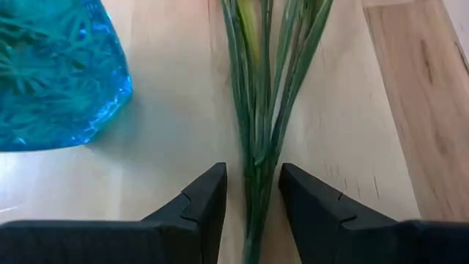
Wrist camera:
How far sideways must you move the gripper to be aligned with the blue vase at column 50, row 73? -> Left 7.1cm
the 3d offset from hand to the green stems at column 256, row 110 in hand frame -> Left 0.1cm, then up 2.7cm, then forward 1.4cm
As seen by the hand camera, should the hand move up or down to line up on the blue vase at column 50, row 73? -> Up
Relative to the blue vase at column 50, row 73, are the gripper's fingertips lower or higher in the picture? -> Lower
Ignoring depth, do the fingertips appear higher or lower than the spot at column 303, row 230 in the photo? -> Higher
